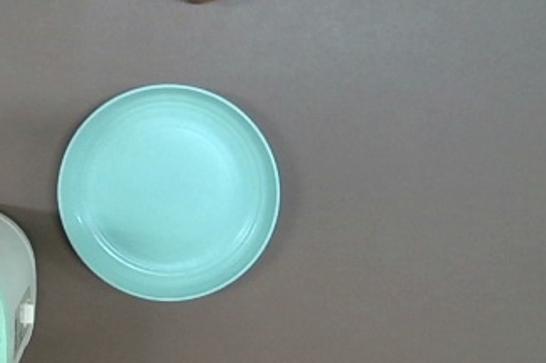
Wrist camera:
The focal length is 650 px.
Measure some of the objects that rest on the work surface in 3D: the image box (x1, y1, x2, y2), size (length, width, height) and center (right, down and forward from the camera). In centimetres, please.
1. turquoise plate: [59, 85, 280, 301]; [19.5, 19.4, 1.8]; [-9.5, 1.1, 59.1] cm

